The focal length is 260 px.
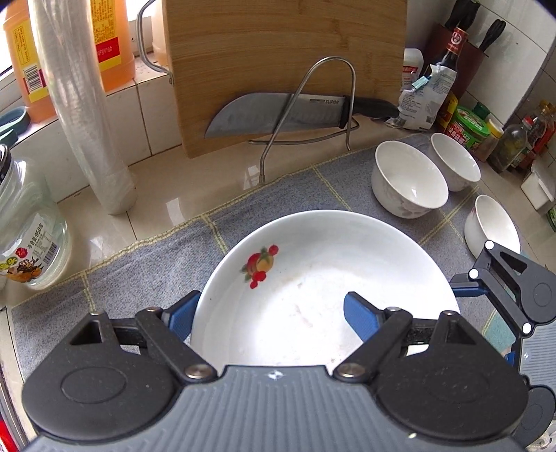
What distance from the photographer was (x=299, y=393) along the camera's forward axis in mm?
53

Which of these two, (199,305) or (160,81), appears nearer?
(199,305)

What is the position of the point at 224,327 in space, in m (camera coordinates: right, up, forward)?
(-0.029, -0.052, 0.137)

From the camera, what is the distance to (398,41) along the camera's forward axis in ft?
0.93

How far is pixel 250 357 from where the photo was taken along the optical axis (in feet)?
0.47

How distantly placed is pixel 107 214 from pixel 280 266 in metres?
0.22

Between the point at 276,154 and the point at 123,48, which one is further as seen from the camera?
the point at 276,154

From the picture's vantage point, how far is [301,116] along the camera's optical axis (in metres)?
0.27

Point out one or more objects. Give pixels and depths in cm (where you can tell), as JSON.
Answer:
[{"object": "knife", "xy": [278, 114], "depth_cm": 25.6}, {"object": "film roll", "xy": [83, 104]}, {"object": "glass jar", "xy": [28, 229]}, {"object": "bamboo cutting board", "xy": [285, 69], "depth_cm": 22.9}]

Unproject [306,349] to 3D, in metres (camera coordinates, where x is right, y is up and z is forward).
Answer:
(0.019, -0.072, 0.150)

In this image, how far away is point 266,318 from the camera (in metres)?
0.15

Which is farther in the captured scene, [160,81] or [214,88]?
[160,81]

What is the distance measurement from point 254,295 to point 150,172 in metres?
0.23

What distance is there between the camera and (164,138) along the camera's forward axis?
11.77 inches

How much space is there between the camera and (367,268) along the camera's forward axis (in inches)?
7.03

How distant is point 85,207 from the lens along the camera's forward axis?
252 mm

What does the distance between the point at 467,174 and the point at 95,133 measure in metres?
0.52

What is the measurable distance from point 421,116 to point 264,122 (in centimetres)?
34.9
